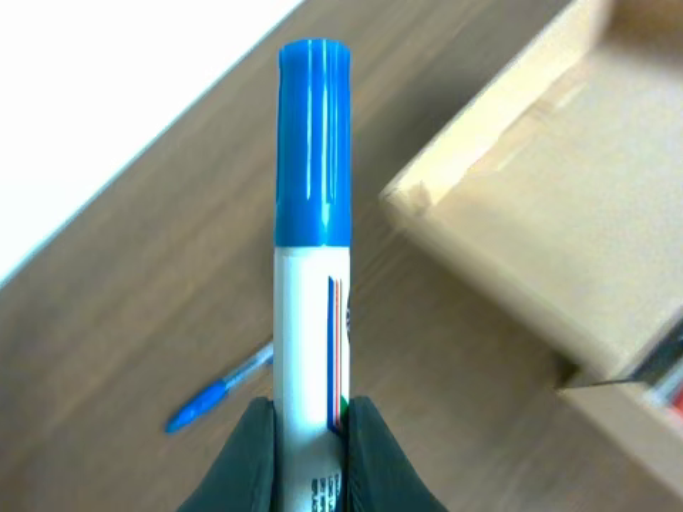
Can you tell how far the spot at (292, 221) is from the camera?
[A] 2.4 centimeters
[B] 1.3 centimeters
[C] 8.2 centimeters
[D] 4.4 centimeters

C

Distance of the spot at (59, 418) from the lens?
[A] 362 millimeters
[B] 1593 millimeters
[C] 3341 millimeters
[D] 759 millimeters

A

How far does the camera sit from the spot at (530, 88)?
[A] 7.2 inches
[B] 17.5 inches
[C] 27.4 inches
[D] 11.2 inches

D

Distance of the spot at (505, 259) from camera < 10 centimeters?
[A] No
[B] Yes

A

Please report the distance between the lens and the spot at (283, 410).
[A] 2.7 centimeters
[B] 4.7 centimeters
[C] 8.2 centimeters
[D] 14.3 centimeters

C

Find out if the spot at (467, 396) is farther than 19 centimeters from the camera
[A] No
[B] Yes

B

